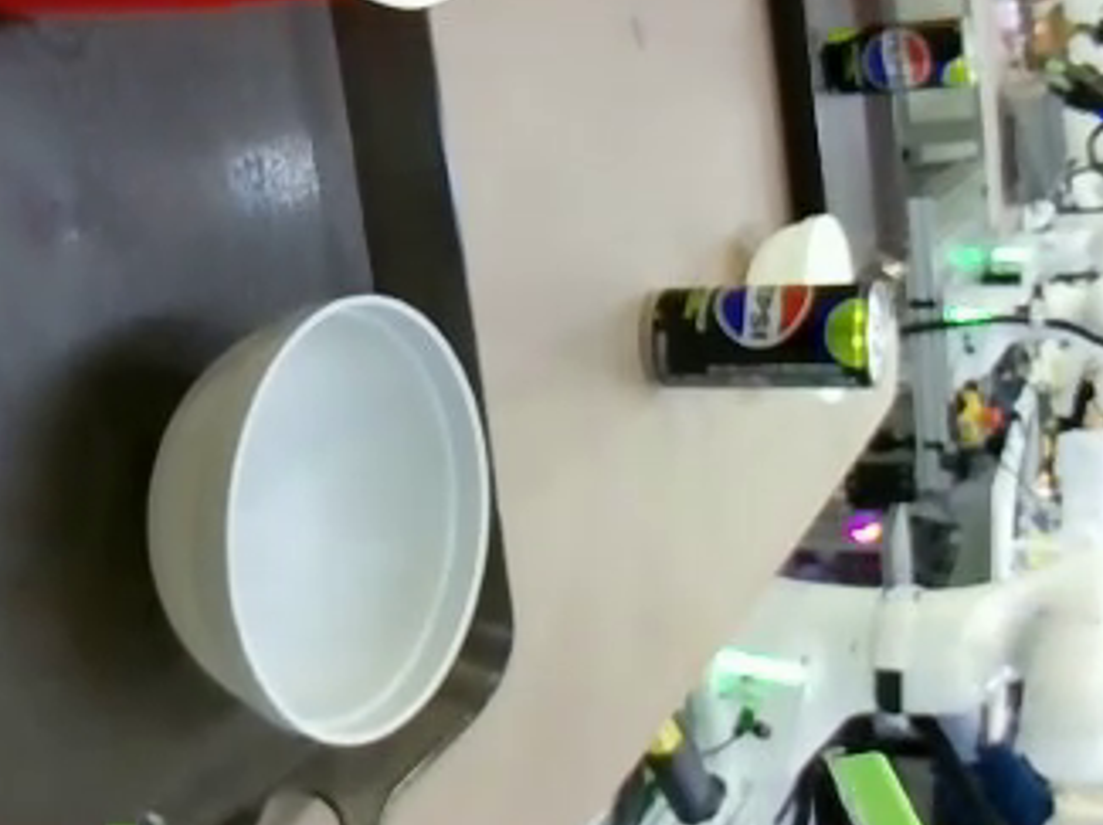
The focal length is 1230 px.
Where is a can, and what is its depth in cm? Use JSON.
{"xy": [707, 334], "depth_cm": 58.7}
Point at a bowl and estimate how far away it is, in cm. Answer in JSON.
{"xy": [324, 493], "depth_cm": 35.3}
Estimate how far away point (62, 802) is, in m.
0.280
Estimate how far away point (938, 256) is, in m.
2.466
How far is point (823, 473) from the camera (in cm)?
91.0
